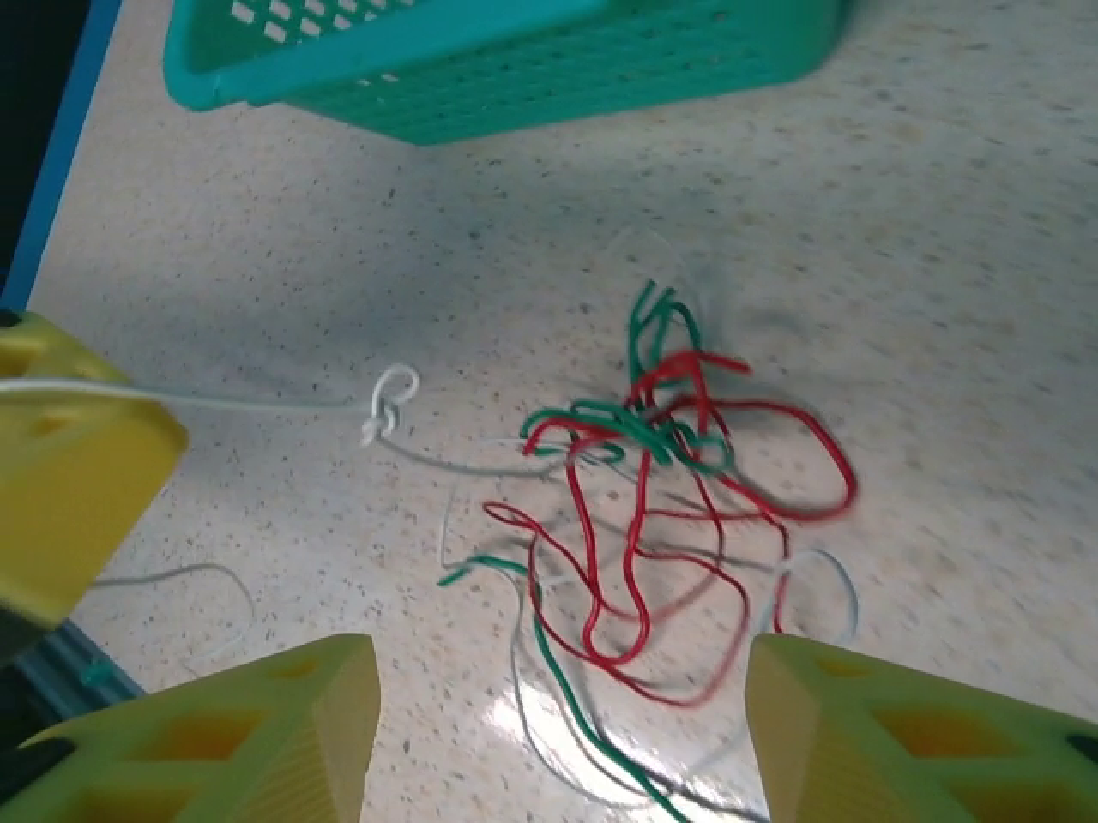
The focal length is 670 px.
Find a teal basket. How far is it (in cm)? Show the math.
Position in the image: (482, 90)
Edges: (165, 72), (807, 72)
Span in pixels = 807 - 165 = 642 px
Actual span: about 23.5 cm
Distance = focal length * actual span / span in pixels = 670 * 23.5 / 642 = 24.5 cm
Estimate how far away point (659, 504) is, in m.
0.235
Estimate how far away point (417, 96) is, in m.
0.253
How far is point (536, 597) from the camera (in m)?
0.252
